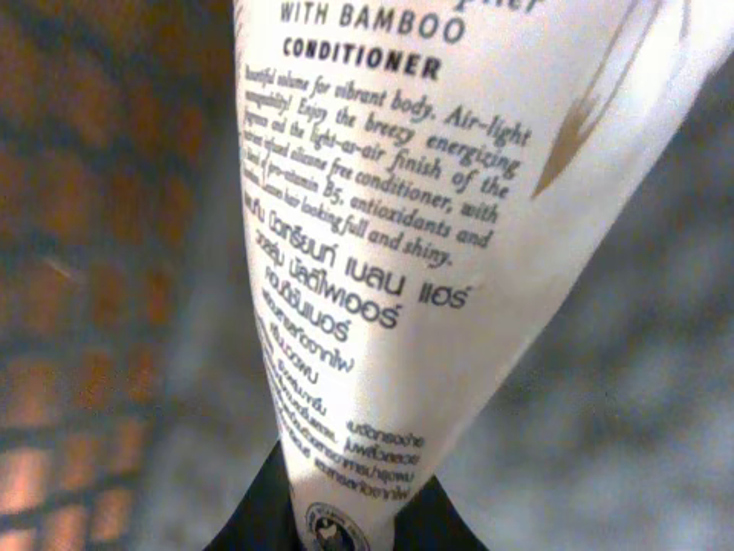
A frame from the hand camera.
Which is closest to the camera between the spot at (126, 49) and the spot at (199, 104)?
Should be the spot at (126, 49).

Between the spot at (540, 429) and the spot at (19, 98), which is at greater depth?
I'd go with the spot at (540, 429).

how far is the spot at (600, 469) from the spot at (136, 288) in real life
That's roughly 19.5 cm.

How far off is the spot at (136, 288) from whoever took this picture?
It's 20.9 cm away.

The spot at (100, 181) — depth?
Estimated at 18.4 cm.

Looking at this photo, what's the depth of the spot at (600, 469)?
Roughly 17.8 cm.

